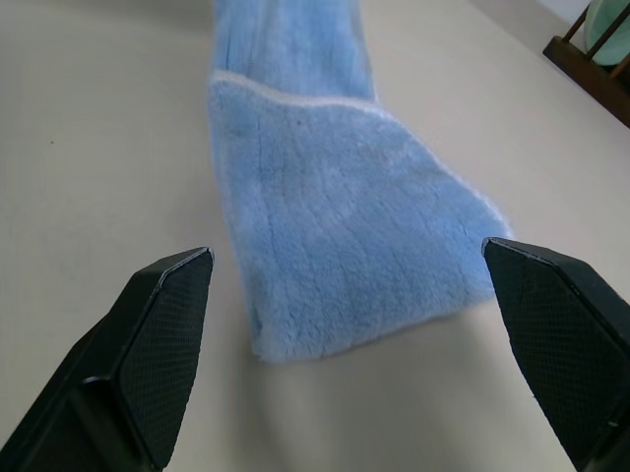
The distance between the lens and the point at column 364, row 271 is 138 mm.
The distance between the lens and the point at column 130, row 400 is 60 mm.
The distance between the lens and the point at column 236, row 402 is 122 mm.
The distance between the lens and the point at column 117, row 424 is 60 mm.
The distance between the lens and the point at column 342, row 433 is 124 mm.
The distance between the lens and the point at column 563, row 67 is 421 mm.
